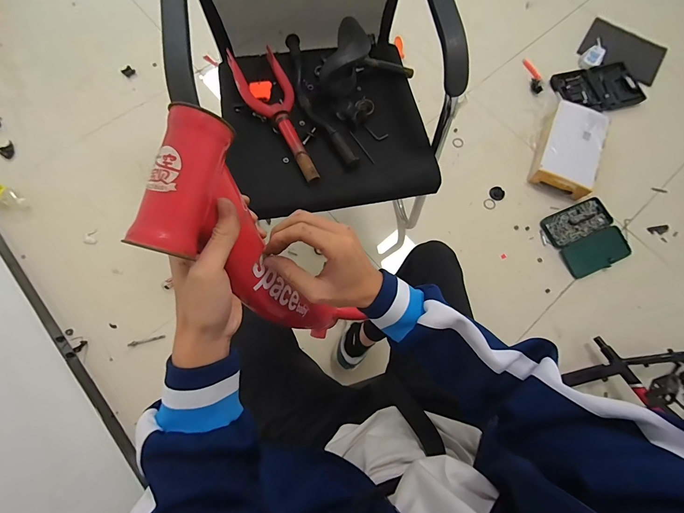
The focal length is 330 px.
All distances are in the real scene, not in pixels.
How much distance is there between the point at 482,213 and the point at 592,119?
550mm

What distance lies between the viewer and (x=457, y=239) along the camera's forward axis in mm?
1176

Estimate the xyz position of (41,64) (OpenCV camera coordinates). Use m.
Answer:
(-1.291, -0.826, 1.398)

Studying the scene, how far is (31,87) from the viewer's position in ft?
4.447

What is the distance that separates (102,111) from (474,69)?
1.514 meters

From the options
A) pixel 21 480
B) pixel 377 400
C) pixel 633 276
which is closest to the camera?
pixel 377 400

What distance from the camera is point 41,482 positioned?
0.658m

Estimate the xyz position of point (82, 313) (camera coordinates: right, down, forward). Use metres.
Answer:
(-0.834, 0.184, 1.048)

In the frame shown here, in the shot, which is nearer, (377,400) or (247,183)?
(377,400)

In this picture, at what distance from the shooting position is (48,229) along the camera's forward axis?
109.1cm

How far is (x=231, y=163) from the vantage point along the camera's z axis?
0.763 m

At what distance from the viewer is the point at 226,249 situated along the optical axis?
0.826ft

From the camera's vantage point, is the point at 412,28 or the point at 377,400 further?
the point at 412,28

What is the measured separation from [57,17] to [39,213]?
100.0cm

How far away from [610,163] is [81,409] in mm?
1927

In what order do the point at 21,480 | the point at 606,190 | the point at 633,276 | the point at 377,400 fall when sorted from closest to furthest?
the point at 377,400 < the point at 21,480 < the point at 633,276 < the point at 606,190

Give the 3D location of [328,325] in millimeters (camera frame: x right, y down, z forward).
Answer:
(-21, 111, 525)

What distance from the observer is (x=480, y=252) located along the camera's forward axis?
1166 millimetres

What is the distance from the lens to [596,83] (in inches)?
53.50

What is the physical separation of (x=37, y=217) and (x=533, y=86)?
1935mm

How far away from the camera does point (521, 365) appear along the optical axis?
1.195ft

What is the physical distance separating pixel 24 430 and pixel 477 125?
1643 millimetres

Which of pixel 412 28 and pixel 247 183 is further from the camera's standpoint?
pixel 412 28
